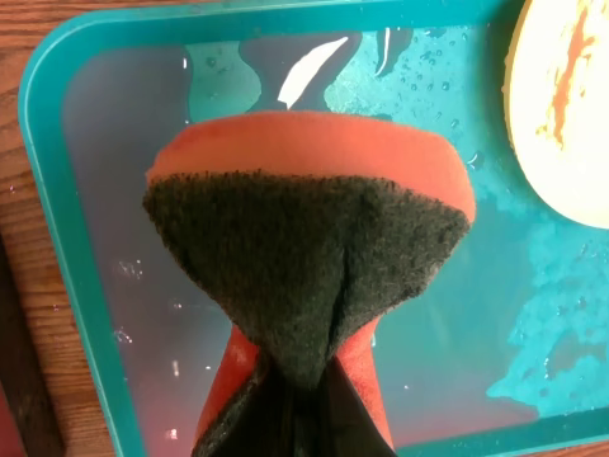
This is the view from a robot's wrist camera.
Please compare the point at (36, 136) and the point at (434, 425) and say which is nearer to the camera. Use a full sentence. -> Looking at the point at (36, 136) and the point at (434, 425), what sits nearer the lens is the point at (36, 136).
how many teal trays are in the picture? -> there's one teal tray.
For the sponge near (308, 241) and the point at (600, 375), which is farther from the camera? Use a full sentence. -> Comparing the sponge near (308, 241) with the point at (600, 375), the object at greater depth is the point at (600, 375).
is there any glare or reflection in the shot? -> yes, light reflects off the wet surface of the tray, with a bright white streak near the top.
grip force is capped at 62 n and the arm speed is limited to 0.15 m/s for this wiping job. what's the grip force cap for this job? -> 62 n
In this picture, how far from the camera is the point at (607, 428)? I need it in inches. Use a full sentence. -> The z-distance from the camera to the point at (607, 428) is 12.1 inches.
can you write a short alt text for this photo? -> a dark gripper pinches an orange and dark green sponge over a wet teal tray on a wooden table.
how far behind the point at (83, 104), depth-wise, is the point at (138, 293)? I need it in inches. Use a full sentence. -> The depth gap between the point at (83, 104) and the farther point at (138, 293) is 1.3 inches.
